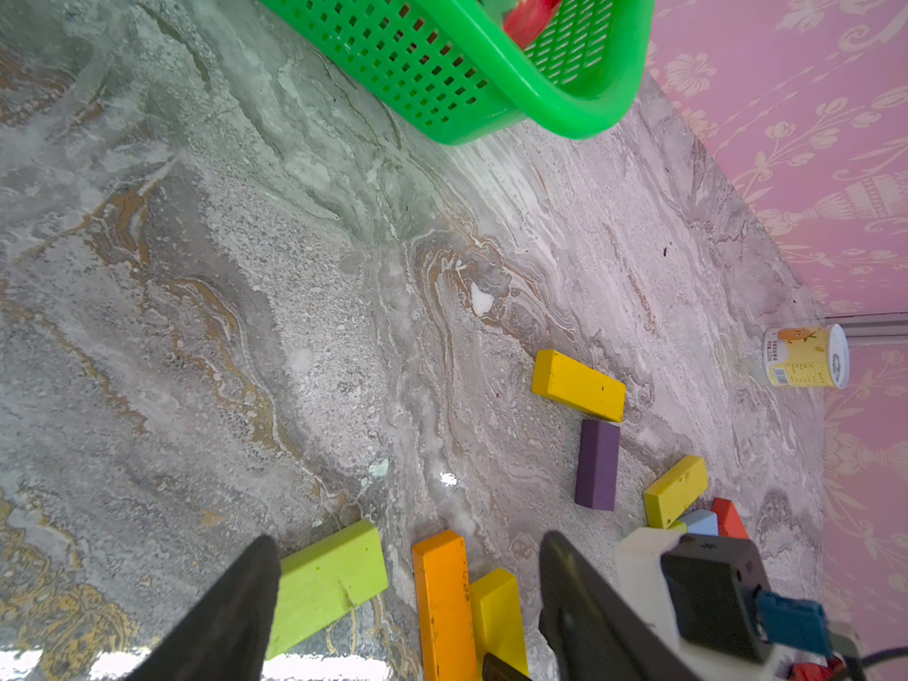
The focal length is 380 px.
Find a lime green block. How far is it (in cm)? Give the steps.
Pixel: (328, 580)
Edge pixels: (296, 552), (338, 619)
Span in pixels = √((338 - 296)² + (619 - 552)²) = 79 px
Real span ≈ 3.5 cm
Distance from the camera = focal length · real span / span in pixels = 380 · 3.5 / 79 = 16.8 cm
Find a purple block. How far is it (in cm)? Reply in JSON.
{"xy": [598, 466], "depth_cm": 28.4}
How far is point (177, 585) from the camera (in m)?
0.158
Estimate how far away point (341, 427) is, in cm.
19.9
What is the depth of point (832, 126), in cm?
39.6
